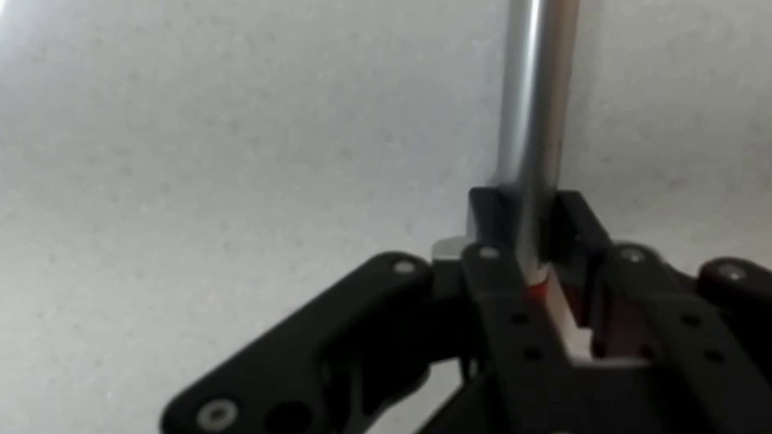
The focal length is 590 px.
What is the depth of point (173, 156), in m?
0.171
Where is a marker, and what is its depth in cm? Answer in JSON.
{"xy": [540, 80], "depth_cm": 15.2}
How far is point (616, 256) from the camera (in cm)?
12.7
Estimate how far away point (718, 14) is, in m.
0.156
